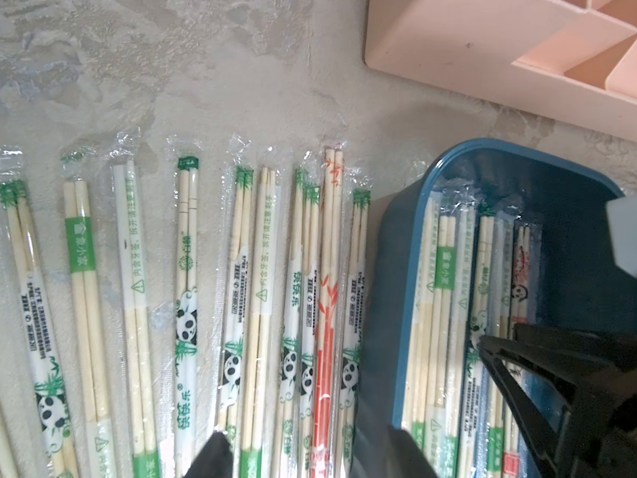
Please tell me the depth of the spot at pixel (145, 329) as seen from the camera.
From the lens, the spot at pixel (145, 329) is about 19.3 centimetres away.
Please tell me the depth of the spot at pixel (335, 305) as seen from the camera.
From the lens, the spot at pixel (335, 305) is about 22.4 centimetres away.
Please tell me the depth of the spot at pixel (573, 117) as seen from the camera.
From the lens, the spot at pixel (573, 117) is about 28.2 centimetres away.
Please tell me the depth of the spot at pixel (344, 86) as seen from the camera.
From the lens, the spot at pixel (344, 86) is about 24.5 centimetres away.
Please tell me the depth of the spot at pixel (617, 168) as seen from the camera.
From the lens, the spot at pixel (617, 168) is about 30.8 centimetres away.
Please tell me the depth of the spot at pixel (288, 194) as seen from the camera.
From the lens, the spot at pixel (288, 194) is about 22.5 centimetres away.
